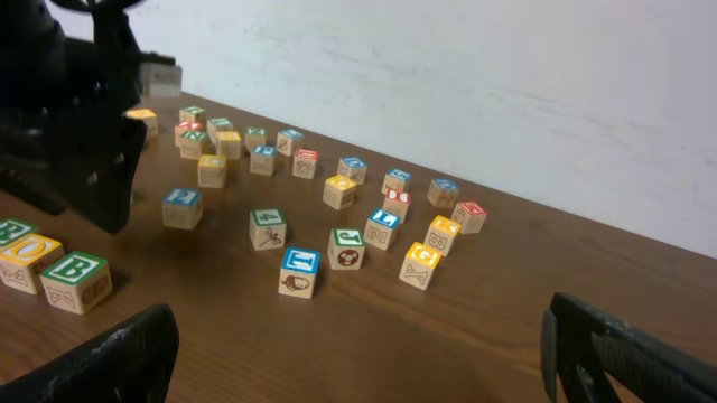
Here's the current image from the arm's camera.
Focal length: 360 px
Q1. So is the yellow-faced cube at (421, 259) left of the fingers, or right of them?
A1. right

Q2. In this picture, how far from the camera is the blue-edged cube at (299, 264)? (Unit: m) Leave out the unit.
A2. 0.315

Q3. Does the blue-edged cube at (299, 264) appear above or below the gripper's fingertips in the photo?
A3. above

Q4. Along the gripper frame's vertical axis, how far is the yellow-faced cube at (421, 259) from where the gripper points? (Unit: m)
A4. down 0.130

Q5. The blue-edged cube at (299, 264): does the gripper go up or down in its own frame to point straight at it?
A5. down

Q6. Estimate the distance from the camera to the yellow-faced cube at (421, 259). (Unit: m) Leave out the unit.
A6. 0.357

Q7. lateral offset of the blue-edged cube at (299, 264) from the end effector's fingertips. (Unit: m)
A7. left 0.049

